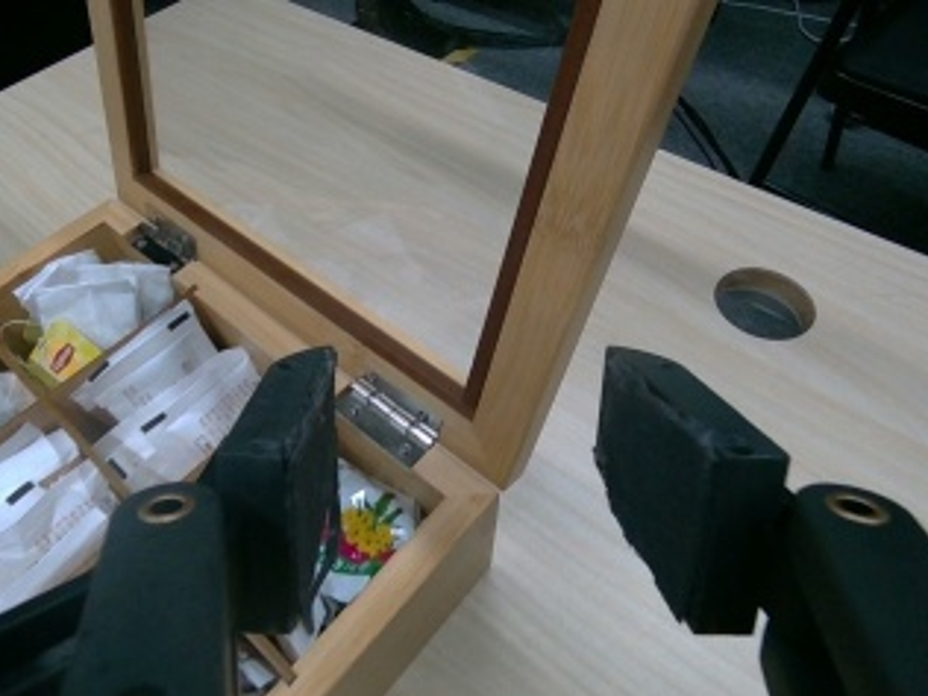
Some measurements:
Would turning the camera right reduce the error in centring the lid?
Yes.
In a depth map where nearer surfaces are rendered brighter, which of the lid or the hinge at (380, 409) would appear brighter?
The lid.
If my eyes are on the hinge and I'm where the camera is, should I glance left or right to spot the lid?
Right.
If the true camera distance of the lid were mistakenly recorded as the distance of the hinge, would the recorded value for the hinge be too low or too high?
Too low.
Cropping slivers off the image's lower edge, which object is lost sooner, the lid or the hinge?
The hinge.
